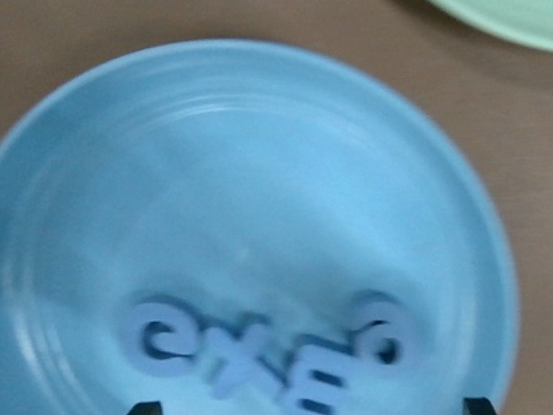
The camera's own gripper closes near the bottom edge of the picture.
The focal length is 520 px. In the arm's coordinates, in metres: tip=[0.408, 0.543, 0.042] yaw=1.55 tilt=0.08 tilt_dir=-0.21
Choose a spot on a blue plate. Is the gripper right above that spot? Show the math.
Blue plate: at (243, 188)
Going straight down, the gripper lands at: (322, 341)
Error right in the image ≈ -0.030 m
Error up in the image ≈ 0.063 m
Image right, in the arm's axes = (cos(yaw), sin(yaw)) = (cos(1.55), sin(1.55)) = (0.021, 1.000)
Image up, in the arm's axes = (-sin(yaw), cos(yaw)) = (-1.000, 0.021)
Move = error right × image right + error up × image up = -0.030 × (0.021, 1.000) + 0.063 × (-1.000, 0.021) = (-0.064, -0.029) m
Goal = tip + move = (0.408, 0.543) + (-0.064, -0.029) = (0.344, 0.514) m
Length of the move = √((-0.064)² + (-0.029)²) = 0.070 m
Lined up (within 0.02 m)? 0.070 ≥ 0.02, so no
